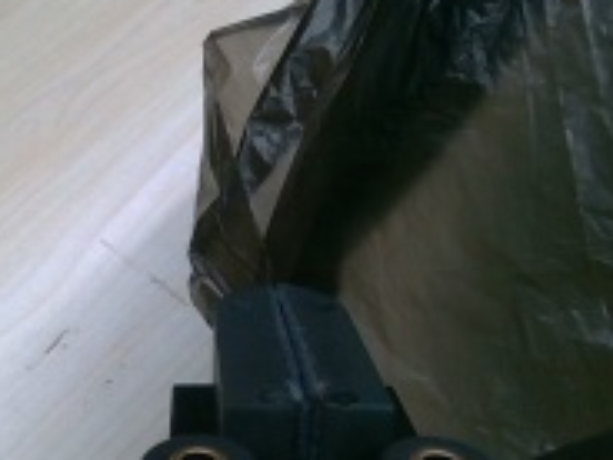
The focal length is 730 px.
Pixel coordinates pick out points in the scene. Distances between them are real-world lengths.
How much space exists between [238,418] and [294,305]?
0.039 metres

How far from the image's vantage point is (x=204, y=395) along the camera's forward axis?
0.312ft

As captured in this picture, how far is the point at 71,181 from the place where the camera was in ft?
0.973

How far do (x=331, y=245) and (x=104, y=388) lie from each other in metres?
0.137

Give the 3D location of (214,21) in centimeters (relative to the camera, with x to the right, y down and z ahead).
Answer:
(-4.4, -9.7, 34.7)

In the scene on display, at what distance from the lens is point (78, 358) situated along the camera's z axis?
25.9 centimetres

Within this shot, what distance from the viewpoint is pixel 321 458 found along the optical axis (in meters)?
0.080

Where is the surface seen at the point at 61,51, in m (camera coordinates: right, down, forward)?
(-0.114, -0.083, 0.332)

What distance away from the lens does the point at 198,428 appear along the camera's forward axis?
0.089 metres

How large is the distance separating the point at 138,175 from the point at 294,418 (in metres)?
0.236

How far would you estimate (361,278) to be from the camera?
15.7 cm

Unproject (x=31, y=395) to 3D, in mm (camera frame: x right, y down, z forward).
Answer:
(-101, 60, 250)

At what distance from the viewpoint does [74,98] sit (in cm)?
31.9

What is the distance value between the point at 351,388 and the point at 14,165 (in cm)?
25.5

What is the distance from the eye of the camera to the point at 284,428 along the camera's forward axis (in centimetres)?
8.0

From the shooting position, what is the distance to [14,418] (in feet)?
0.805
